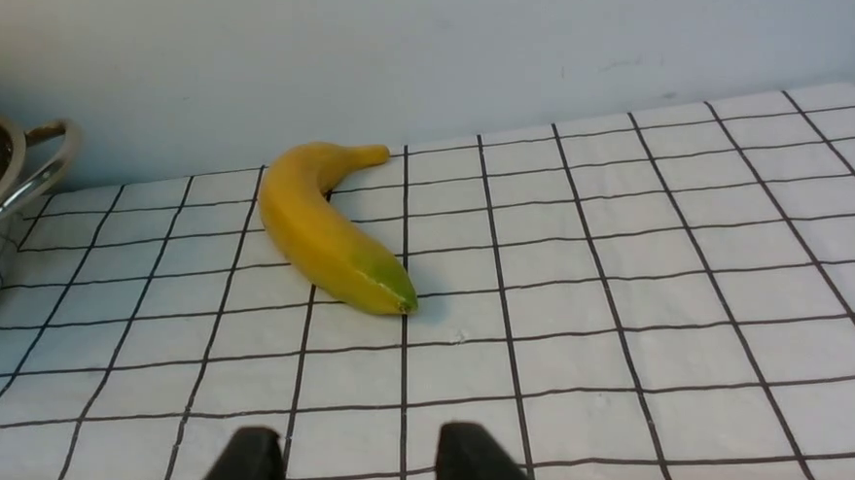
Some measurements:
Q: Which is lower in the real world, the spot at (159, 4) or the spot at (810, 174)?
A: The spot at (810, 174).
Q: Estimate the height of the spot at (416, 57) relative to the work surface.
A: 5.8 cm.
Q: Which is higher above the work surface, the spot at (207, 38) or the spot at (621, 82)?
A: The spot at (207, 38).
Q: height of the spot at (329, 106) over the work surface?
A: 3.5 cm.
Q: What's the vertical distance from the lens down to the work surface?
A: 25.0 cm.
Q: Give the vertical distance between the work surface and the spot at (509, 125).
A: 0.0 cm.
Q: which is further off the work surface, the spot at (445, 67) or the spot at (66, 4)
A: The spot at (66, 4).
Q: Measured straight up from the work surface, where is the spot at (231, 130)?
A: 2.8 cm.
